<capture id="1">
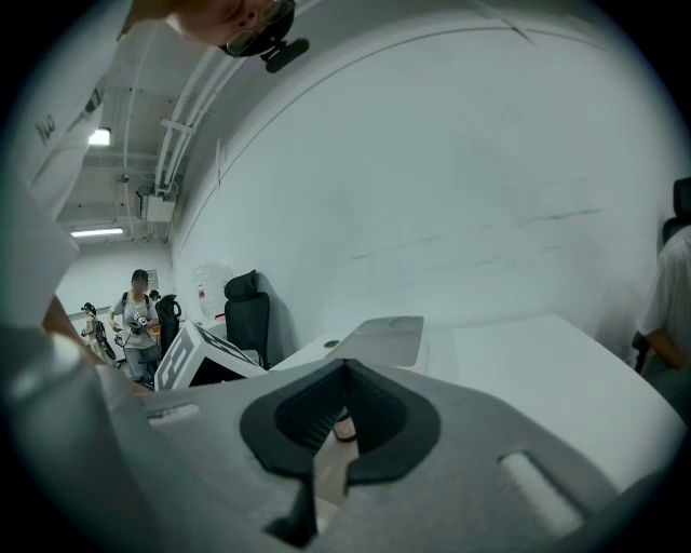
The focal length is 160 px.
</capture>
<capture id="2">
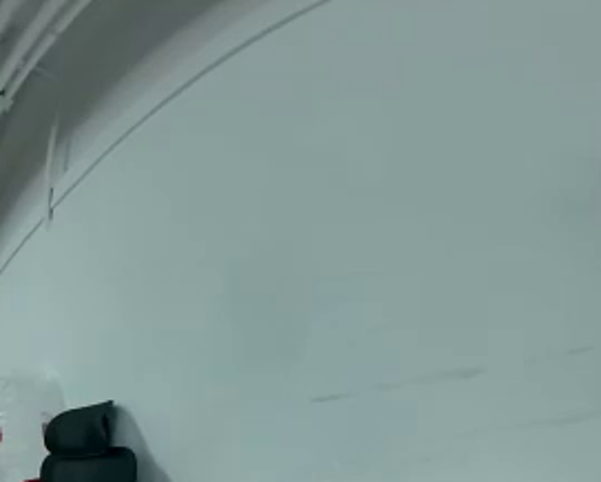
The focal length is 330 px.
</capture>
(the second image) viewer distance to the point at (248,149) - 36.4 in
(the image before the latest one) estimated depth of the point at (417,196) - 20.1 in
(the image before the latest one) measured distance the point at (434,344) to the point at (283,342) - 34.0 in
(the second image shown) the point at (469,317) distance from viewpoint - 21.6 in
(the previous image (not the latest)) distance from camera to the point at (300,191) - 29.1 in
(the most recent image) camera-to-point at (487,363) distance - 19.9 in
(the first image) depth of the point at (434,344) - 17.1 in
